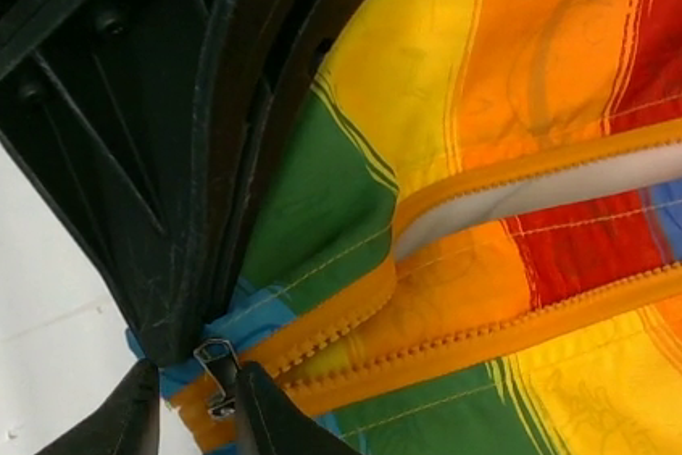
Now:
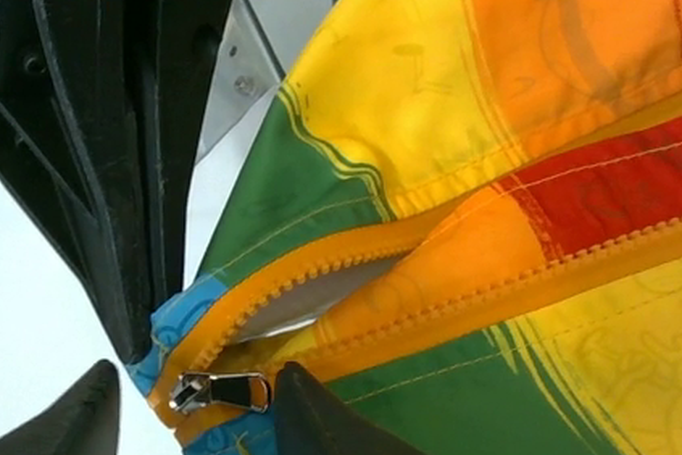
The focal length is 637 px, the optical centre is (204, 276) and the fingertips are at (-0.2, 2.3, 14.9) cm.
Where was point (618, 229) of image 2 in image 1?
[575, 287]
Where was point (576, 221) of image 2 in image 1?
[551, 275]
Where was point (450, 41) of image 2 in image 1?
[447, 54]
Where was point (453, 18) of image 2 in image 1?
[459, 34]
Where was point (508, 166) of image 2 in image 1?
[449, 179]
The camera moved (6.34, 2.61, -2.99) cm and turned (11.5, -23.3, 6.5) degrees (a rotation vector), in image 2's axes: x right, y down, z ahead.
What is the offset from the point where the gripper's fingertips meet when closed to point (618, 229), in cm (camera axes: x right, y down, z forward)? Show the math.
Same point in image 1: (575, 287)
Lens distortion: small
Corrected for the turn = (575, 287) rotated by (-11.5, 23.3, -6.5) degrees = (1089, 371)
Parallax in x = 1089 − 618 = 471 px
Pixels from centre = 1089 − 204 = 885 px
Depth = (focal length × move right − pixels from centre × move ahead) ÷ parallax = (637 × 6.34 − 885 × (-2.99)) ÷ 471 = (4038.58 − (-2646.15)) ÷ 471 = 6684.73 ÷ 471 = 14.2 cm
Right of the camera ≈ 9.4 cm
Down from the camera ≈ -1.1 cm
From the fingertips = (right, down, depth) − fingertips = (9.4, -1.1, 14.2) − (-0.2, 2.3, 14.9) = (9.6, -3.4, -0.7) cm
Between the fingers? no
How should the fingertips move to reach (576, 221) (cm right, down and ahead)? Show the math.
Same point in image 1: (551, 275)
Lens distortion: small
Corrected for the turn = (551, 275) rotated by (-11.5, 23.3, -6.5) degrees = (1033, 357)
Parallax in x = 1033 − 576 = 457 px
Pixels from centre = 1033 − 204 = 829 px
Depth = (focal length × move right − pixels from centre × move ahead) ÷ parallax = (637 × 6.34 − 829 × (-2.99)) ÷ 457 = (4038.58 − (-2478.71)) ÷ 457 = 6517.29 ÷ 457 = 14.3 cm
Right of the camera ≈ 8.5 cm
Down from the camera ≈ -1.2 cm
From the fingertips = (right, down, depth) − fingertips = (8.5, -1.2, 14.3) − (-0.2, 2.3, 14.9) = (8.7, -3.5, -0.6) cm
Between the fingers? no
